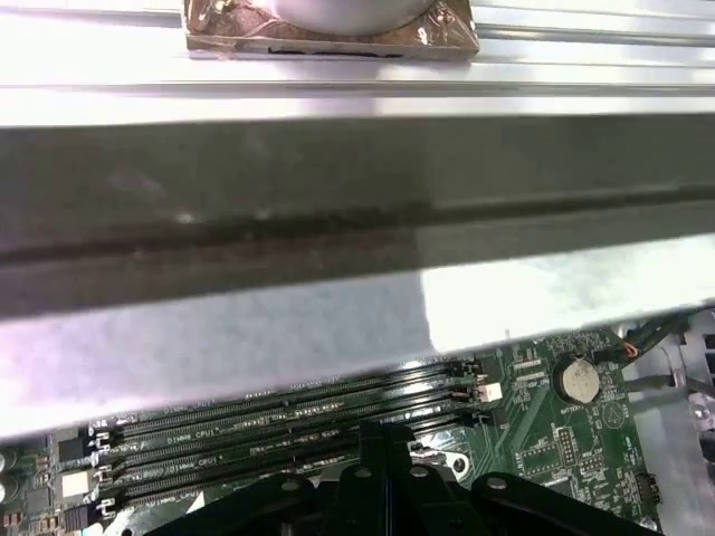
1. If you measured straight from the spot at pixel (284, 42) to the spot at pixel (348, 26) with a ruler, what would you get? In m, please. Just the number.
0.034
2. From this vantage point, how far off is the spot at pixel (303, 426)? In m, please. Just the number.
0.170
3. Quick one: depth of the spot at pixel (640, 365)? In m, please. Just the number.
0.238
4. What's the distance from my viewpoint to the spot at pixel (380, 25)? In m, please. Just the number.
0.228
